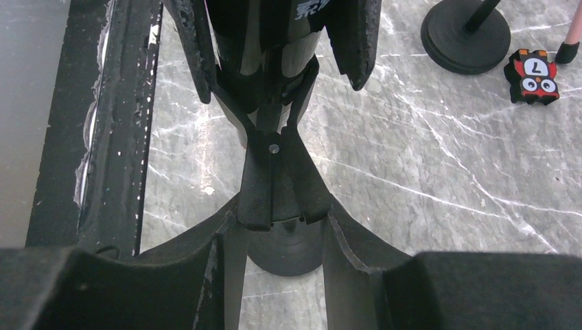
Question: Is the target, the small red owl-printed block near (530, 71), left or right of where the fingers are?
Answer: My answer: right.

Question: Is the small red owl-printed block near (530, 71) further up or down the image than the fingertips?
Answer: In the image, the small red owl-printed block near (530, 71) appears further up.

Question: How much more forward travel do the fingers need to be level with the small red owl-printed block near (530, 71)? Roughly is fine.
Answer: Roughly 25 cm.

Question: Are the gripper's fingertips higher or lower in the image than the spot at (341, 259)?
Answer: In the image, the gripper's fingertips appear higher than the spot at (341, 259).

